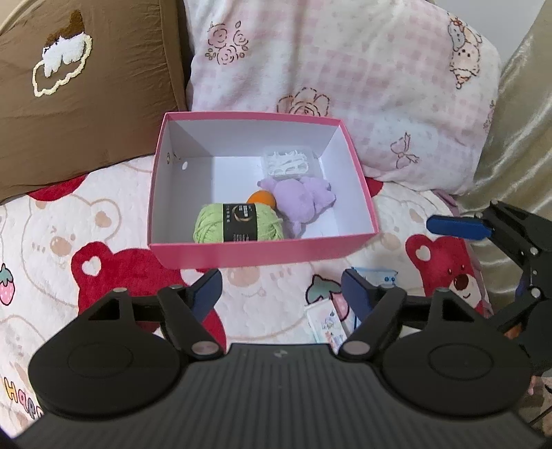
Is the spot at x=362, y=200 less than 200 mm from the camera? Write 1 for yes and 0 for no.
0
How much further from the lens than the spot at x=174, y=264 is the spot at x=464, y=212 (millimetres)?
434 mm
Give me the direct distance from the spot at x=174, y=264 to the spot at x=464, y=212. In millimetres, please.
927 mm
So how much further back is the spot at x=486, y=115 than the spot at x=100, y=49, then (millimetres)?
138 mm
